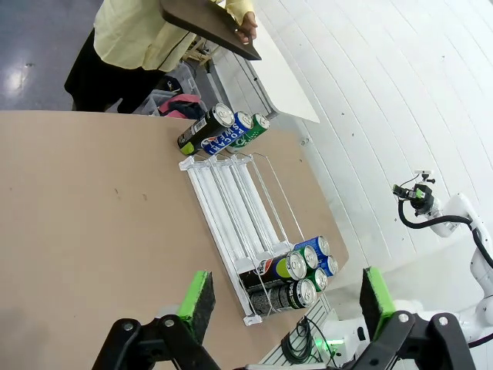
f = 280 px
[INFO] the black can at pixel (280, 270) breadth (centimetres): 5.4
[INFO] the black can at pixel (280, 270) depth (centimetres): 50.4
